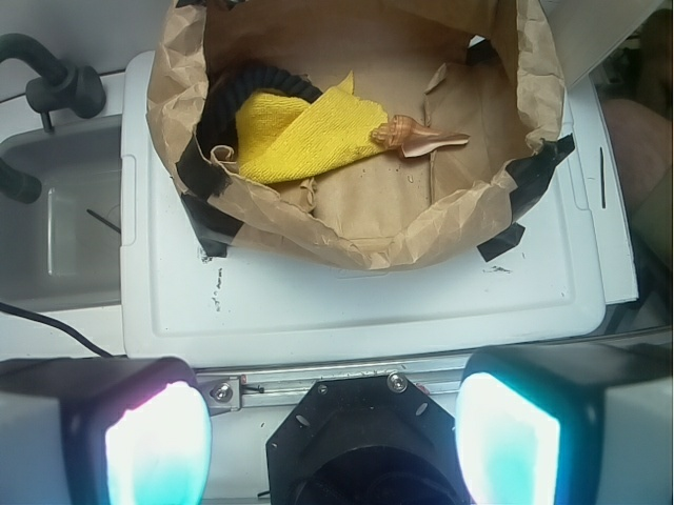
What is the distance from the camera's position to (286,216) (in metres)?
0.185

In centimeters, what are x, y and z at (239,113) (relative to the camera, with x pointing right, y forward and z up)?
(-6.9, 29.3, 12.3)

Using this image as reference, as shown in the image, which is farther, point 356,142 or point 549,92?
point 356,142

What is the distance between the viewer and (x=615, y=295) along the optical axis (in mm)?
292

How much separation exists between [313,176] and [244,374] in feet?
0.581

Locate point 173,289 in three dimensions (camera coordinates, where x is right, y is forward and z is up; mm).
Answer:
(-127, 298, -28)

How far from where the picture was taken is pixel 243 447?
0.285 meters

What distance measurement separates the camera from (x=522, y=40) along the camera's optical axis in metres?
0.193

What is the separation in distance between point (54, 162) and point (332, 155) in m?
0.289

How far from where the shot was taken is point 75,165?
1.105ft

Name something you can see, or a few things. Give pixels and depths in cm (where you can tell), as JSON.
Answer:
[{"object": "brown paper bag", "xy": [347, 227]}, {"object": "dark blue rope", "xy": [249, 84]}, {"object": "yellow cloth", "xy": [299, 130], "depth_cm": 28.8}]

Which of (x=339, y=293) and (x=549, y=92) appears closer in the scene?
(x=549, y=92)

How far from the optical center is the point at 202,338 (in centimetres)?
29.4

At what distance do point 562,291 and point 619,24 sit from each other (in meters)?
0.208

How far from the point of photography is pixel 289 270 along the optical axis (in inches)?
11.71

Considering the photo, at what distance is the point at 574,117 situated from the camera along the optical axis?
1.005ft

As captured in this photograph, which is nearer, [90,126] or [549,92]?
[549,92]

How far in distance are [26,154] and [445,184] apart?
0.422 m
